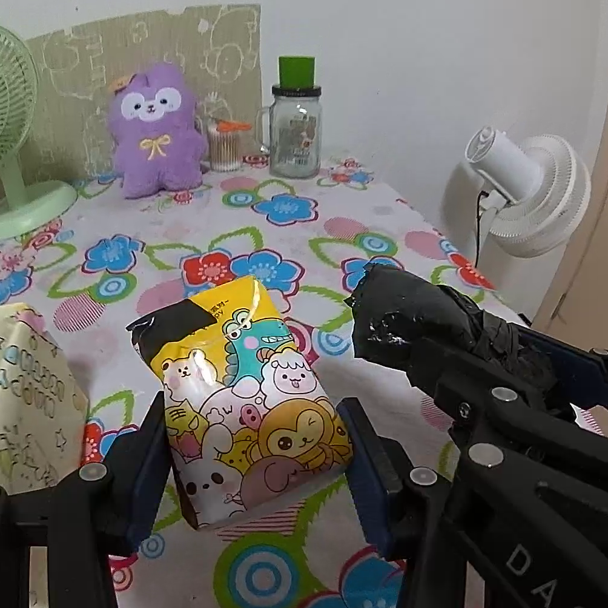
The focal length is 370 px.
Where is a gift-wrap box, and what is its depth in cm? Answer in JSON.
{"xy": [14, 455], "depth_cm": 12.9}
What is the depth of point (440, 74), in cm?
58.5
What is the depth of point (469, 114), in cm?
65.0
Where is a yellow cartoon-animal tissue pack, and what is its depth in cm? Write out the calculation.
Location: (256, 431)
Edge pixels: (167, 427), (313, 372)
Size in pixels = √((313 - 167)² + (427 - 372)²) = 156 px
True size ≈ 4.6 cm
Depth = focal length · true size / size in pixels = 370 · 4.6 / 156 = 10.9 cm
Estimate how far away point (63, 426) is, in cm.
18.9
